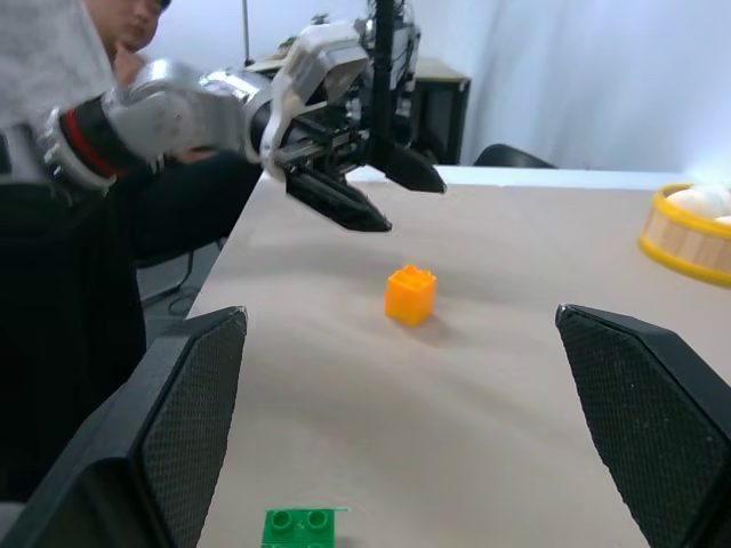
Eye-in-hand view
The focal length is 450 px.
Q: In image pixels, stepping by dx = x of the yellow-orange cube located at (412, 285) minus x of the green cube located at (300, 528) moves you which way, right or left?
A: right
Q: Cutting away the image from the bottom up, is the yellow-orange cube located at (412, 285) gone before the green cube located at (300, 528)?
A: no
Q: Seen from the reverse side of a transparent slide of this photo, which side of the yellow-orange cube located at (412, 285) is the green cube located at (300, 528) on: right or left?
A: right
